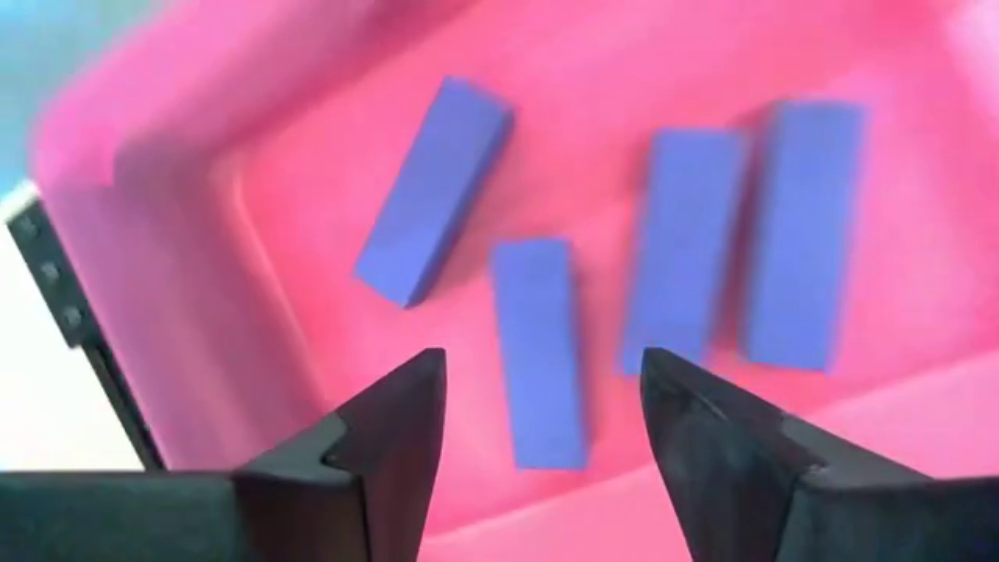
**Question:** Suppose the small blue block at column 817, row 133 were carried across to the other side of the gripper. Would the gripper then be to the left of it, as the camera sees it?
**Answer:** no

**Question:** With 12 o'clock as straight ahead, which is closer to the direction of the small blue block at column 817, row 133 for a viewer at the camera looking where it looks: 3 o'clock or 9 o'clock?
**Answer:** 3 o'clock

